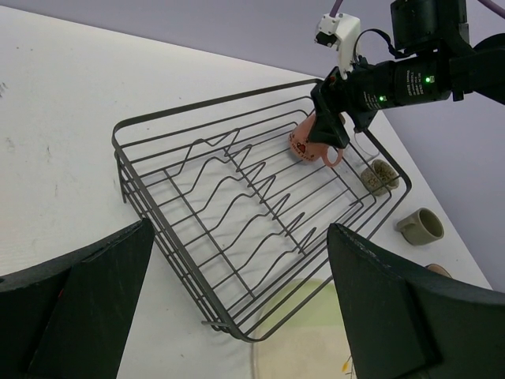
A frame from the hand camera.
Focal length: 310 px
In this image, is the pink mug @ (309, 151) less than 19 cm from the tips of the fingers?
no
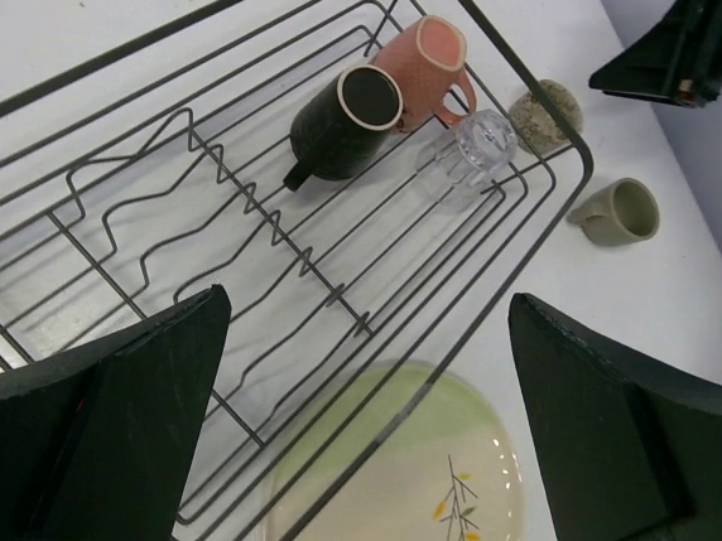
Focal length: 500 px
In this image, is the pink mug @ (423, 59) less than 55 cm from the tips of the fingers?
yes
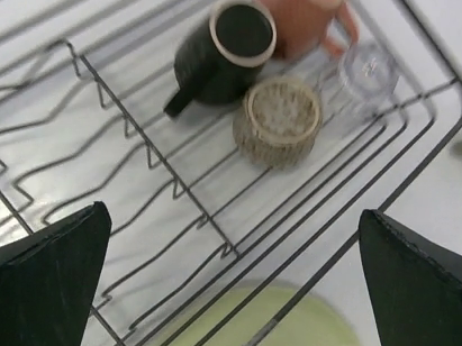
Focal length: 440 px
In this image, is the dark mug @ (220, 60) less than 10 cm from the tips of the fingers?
no
